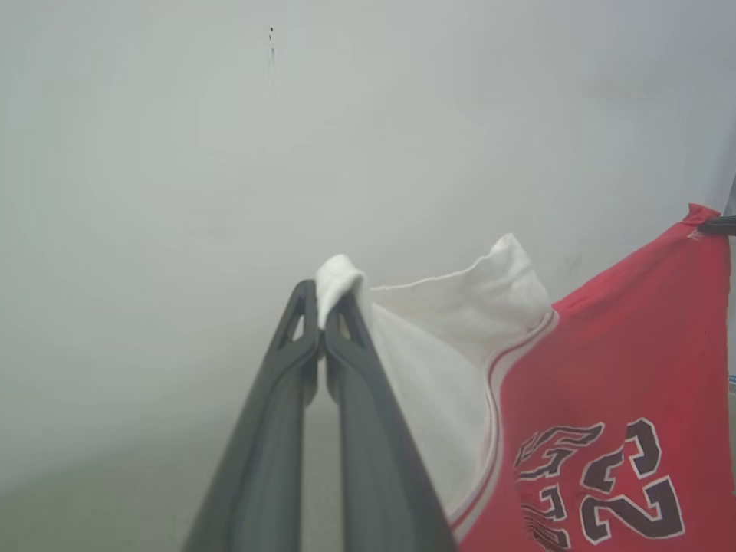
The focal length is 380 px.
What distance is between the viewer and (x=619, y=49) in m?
0.69

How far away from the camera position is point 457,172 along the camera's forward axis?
64.2 cm

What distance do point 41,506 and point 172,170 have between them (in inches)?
16.75

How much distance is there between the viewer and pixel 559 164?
0.72m

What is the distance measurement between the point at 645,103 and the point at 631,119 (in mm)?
44

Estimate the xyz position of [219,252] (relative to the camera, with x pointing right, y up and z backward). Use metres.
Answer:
(-0.220, 0.035, -0.537)

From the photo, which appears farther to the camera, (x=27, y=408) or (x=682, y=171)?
(x=682, y=171)

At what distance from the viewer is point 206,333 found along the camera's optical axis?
566 millimetres

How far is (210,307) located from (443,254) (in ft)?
1.33

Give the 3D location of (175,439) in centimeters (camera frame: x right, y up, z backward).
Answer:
(-31.8, -27.2, -59.9)

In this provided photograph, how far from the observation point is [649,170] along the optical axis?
2.651ft

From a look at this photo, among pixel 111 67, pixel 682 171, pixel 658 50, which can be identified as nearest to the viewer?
pixel 111 67

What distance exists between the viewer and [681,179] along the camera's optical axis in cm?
85.1

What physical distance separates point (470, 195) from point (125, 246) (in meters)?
0.55

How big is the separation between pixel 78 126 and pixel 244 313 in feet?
1.10

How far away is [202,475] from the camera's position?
0.42 m

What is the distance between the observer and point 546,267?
77.7 centimetres

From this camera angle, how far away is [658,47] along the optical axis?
2.356 ft

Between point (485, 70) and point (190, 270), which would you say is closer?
point (190, 270)

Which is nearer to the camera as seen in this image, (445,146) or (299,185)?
(299,185)

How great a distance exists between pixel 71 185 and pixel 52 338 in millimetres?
220

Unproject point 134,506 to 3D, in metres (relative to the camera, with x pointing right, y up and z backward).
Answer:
(-0.250, -0.249, -0.380)

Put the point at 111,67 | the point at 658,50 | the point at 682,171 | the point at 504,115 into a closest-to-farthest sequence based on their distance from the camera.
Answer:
the point at 111,67 → the point at 504,115 → the point at 658,50 → the point at 682,171
